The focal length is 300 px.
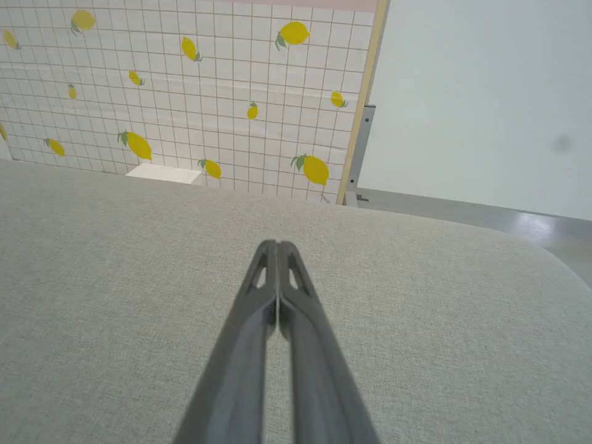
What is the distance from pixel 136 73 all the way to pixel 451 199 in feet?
3.65

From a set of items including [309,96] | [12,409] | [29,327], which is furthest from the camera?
[309,96]

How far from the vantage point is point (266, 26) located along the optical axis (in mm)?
749

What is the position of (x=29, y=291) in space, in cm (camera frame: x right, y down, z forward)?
(-24.6, 6.5, 25.4)

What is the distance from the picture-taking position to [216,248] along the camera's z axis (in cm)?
33.2

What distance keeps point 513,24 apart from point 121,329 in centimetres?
111.0

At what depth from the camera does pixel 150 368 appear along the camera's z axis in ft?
0.71

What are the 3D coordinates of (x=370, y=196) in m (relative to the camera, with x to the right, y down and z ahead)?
(0.276, -0.095, 1.161)

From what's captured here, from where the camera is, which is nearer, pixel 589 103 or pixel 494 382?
pixel 494 382

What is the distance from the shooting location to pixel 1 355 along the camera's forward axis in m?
0.20

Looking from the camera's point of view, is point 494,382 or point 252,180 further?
point 252,180

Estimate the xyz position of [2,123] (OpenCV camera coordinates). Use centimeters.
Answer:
(-106.1, -36.0, 96.9)

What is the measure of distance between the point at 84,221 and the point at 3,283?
10.9 cm

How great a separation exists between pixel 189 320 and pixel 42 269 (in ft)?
0.55

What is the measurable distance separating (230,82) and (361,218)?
2.020 feet

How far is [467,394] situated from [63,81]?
3.979 feet

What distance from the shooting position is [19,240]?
1.000 ft

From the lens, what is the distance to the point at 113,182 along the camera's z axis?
0.43m

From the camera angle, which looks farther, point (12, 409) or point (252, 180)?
point (252, 180)

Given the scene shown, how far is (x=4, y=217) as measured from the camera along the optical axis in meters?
0.33

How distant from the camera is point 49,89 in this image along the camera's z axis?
2.911 feet

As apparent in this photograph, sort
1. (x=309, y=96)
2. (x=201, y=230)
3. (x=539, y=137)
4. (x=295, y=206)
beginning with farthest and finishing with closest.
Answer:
(x=539, y=137), (x=309, y=96), (x=295, y=206), (x=201, y=230)

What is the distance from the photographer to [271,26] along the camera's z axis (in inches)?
29.52
